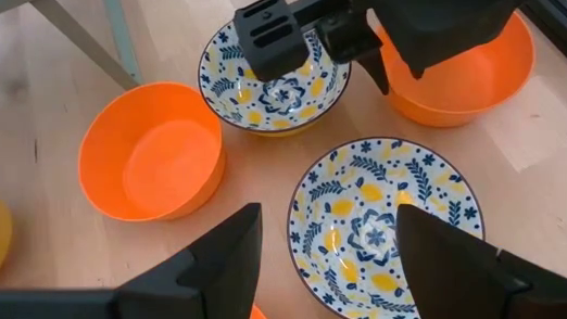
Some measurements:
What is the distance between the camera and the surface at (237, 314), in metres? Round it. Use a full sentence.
Seen from the camera, the surface at (237, 314) lies at a depth of 0.08 m.
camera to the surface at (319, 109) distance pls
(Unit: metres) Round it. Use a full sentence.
Relative to the camera, the surface at (319, 109) sits at a depth of 0.30 m.
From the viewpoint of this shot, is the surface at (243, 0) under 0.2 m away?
no
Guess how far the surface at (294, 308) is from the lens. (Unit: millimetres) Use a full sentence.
Measured from the camera, the surface at (294, 308) is 261 mm away.
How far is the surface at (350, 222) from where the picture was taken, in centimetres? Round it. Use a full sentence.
Looking through the camera, the surface at (350, 222) is about 27 cm away.
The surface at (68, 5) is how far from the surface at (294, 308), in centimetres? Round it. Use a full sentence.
The straight-line distance between the surface at (294, 308) and the surface at (68, 5) is 45 cm.
